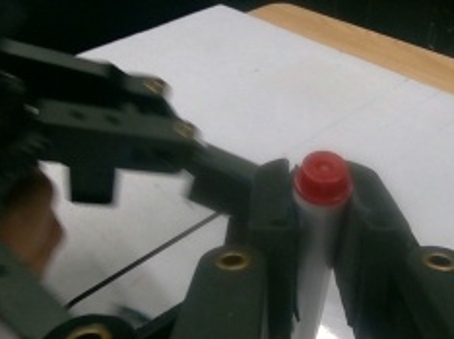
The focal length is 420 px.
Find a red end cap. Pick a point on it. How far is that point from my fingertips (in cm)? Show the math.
Where the fingertips would meet: at (310, 208), depth: about 11.2 cm
Red end cap: at (321, 177), depth: about 8.3 cm
Ahead = object depth - fingertip depth = 8.3 - 11.2 = -2.9 cm
Right of the fingertips: about 0.0 cm
Down from the fingertips: about -0.8 cm
Distance = sqrt(ahead^2 + right^2 + down^2) = sqrt((-2.9)^2 + 0.0^2 + (-0.8)^2) = 3.0 cm
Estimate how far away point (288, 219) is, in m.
0.08
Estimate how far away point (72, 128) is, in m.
0.13
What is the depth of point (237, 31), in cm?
46.0
